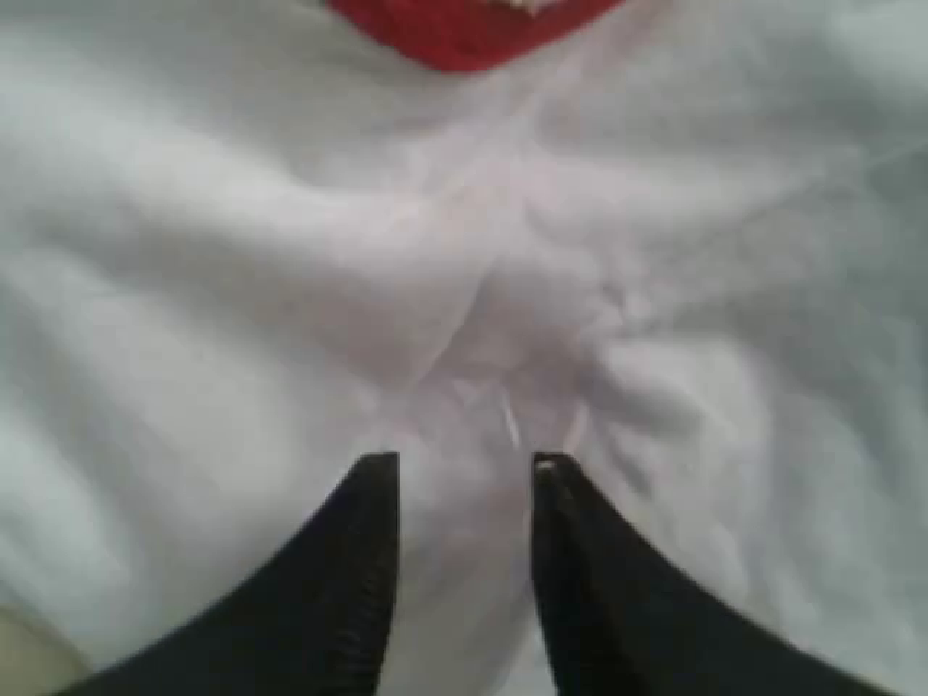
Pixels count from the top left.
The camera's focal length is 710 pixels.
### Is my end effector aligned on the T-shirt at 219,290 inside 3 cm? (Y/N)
N

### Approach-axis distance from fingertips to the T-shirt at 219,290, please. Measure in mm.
Estimated 42 mm.

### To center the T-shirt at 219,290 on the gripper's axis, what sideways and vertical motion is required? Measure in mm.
Shift 53 mm to the left and 24 mm up.

